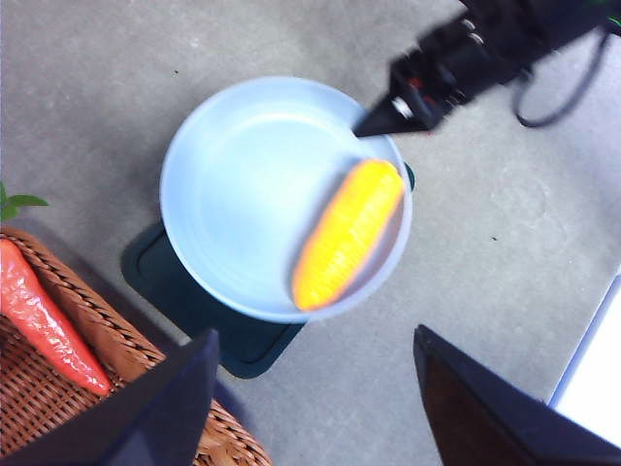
* **lens-to-light-blue plate distance:** 40 cm.
* **lens-to-red-orange carrot distance:** 33 cm.
* **the orange-yellow corn physical width:** 6 cm.
* **the black rectangular tray distance to camera:** 40 cm.
